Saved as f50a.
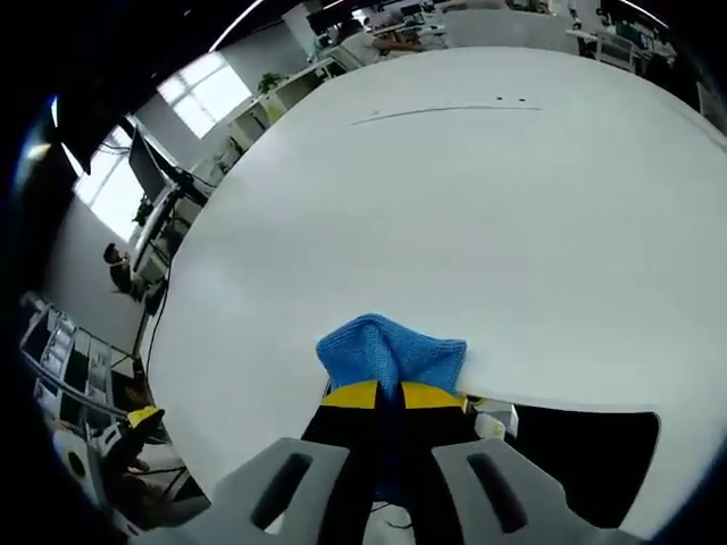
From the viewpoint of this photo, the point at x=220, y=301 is 26.4 cm away.
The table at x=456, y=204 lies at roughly 19.6 cm from the camera.
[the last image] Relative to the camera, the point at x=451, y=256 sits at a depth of 17.4 cm.
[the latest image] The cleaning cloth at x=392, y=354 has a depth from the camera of 11.4 cm.
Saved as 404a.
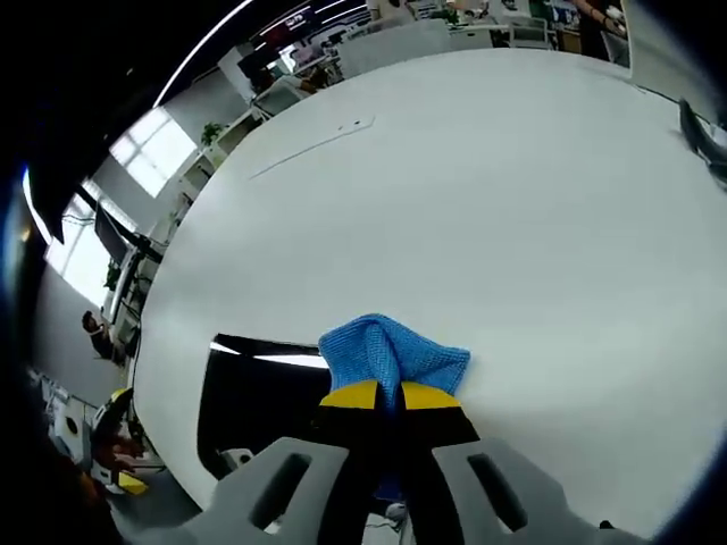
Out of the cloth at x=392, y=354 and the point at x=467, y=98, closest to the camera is the cloth at x=392, y=354.
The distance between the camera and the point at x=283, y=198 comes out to 31.8 cm.
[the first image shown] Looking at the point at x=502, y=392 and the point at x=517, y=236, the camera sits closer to the point at x=502, y=392.
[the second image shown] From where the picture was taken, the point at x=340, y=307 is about 18.3 cm away.
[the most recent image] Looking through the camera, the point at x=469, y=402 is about 11.5 cm away.
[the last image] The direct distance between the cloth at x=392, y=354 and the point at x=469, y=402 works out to 5.6 cm.
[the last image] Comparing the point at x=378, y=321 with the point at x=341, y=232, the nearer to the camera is the point at x=378, y=321.
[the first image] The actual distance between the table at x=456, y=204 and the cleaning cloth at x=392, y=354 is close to 14.5 cm.
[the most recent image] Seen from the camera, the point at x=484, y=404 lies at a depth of 11.1 cm.
